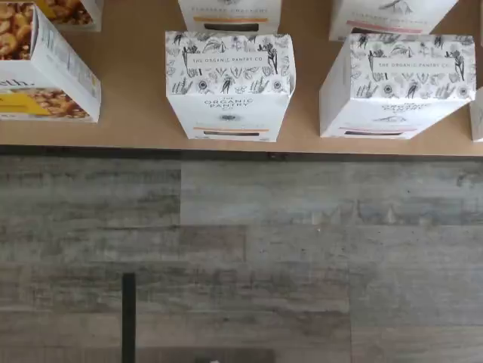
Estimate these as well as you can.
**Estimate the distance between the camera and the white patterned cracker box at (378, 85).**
Measured from the camera, the white patterned cracker box at (378, 85) is 436 millimetres away.

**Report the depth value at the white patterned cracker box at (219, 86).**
Relative to the camera, the white patterned cracker box at (219, 86) sits at a depth of 432 millimetres.

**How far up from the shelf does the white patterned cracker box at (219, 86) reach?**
As it sits, the white patterned cracker box at (219, 86) is 192 millimetres tall.

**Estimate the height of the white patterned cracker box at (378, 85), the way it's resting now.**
The white patterned cracker box at (378, 85) stands 186 millimetres high.

